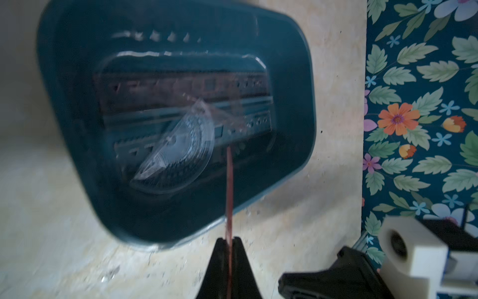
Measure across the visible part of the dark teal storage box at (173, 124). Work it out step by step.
True size ≈ 24.2 cm
Edges: (59, 124), (315, 124)
Apparent size = 315 - 59 = 256 px
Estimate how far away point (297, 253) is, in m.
0.344
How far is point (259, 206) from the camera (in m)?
0.268
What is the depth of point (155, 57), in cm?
16.0
